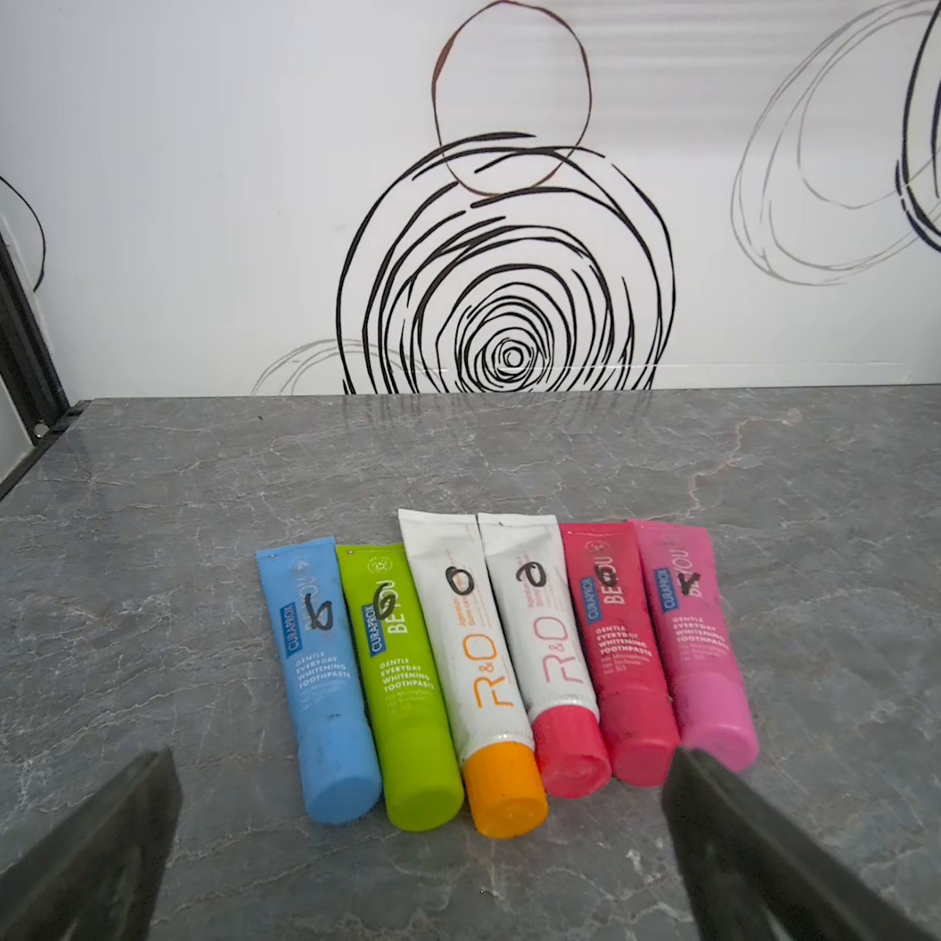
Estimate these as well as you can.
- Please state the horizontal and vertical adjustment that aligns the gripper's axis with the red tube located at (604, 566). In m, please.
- 0.098 m to the right, 0.079 m down
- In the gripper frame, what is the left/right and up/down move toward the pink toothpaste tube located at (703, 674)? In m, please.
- 0.118 m to the right, 0.080 m down
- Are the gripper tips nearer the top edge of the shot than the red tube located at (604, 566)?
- no
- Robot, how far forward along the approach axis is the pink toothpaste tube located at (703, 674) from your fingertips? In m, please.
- 0.098 m
